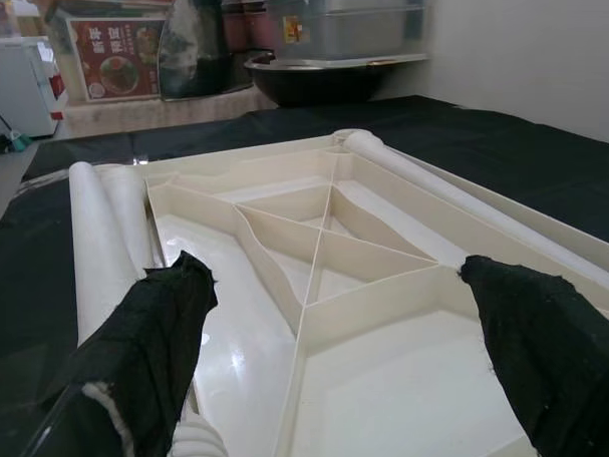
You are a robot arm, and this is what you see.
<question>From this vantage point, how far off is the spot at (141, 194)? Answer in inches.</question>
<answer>15.9 in</answer>
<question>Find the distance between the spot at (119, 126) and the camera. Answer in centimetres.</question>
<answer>106.2 cm</answer>
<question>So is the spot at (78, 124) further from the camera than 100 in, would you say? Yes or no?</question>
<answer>no</answer>
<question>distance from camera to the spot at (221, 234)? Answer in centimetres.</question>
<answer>38.7 cm</answer>
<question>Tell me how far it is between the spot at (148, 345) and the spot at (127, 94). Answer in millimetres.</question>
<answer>1162 mm</answer>
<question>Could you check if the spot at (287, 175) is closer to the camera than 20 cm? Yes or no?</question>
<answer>no</answer>
